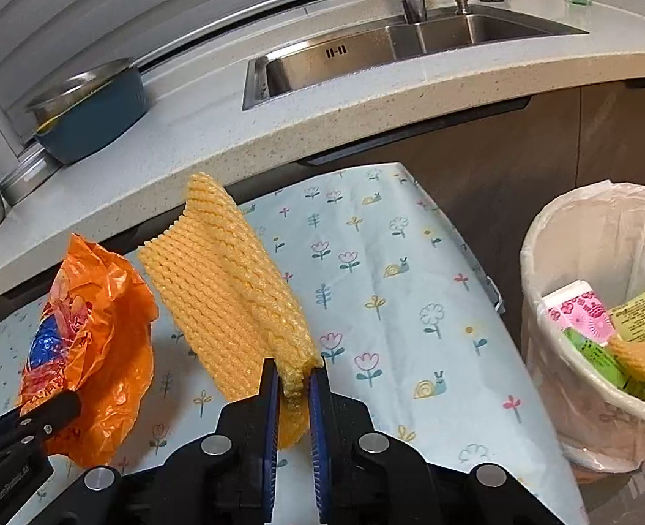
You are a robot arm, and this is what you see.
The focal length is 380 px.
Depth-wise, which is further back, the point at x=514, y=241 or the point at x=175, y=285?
the point at x=514, y=241

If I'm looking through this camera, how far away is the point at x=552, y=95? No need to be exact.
40 centimeters

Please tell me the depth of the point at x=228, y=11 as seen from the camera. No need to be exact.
78 centimeters

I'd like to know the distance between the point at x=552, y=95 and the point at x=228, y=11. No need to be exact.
77 centimeters

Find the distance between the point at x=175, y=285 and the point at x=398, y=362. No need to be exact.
14 centimeters

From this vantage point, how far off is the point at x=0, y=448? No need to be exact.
10 centimeters

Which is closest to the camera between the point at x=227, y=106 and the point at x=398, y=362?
the point at x=398, y=362

